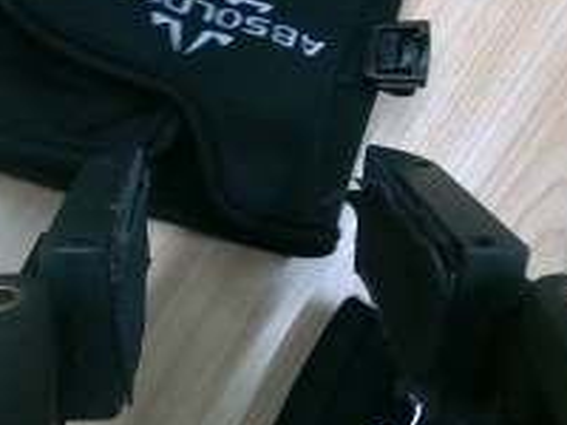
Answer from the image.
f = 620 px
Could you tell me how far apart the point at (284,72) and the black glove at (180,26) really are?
It's about 1.0 inches.
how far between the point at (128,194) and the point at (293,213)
That's roughly 1.8 inches.
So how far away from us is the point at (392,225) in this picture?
Around 3.8 inches.
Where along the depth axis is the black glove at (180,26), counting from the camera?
About 5.1 inches.
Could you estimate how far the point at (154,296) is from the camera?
Roughly 4.9 inches from the viewpoint.
